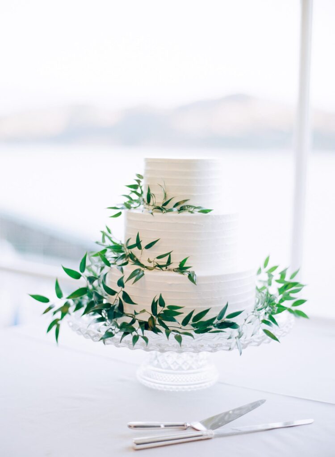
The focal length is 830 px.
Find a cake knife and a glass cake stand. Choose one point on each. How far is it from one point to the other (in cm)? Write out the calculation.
Cake knife: pixel (209, 434), depth ~ 126.6 cm
Glass cake stand: pixel (186, 355), depth ~ 148.0 cm
Gap in the image plane ~ 9.3 cm
Depth gap = 148.0 - 126.6 = 21.4 cm
Straight-line distance = sqrt(gap in the image plane**2 + depth gap**2) = sqrt(9.3**2 + 21.4**2) = 23.3 cm
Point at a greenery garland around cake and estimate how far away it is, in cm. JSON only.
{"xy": [161, 311], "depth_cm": 137.3}
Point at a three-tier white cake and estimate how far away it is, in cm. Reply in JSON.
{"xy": [187, 242], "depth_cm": 142.7}
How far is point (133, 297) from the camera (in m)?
1.423
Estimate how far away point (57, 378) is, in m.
1.488
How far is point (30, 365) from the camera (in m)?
1.549
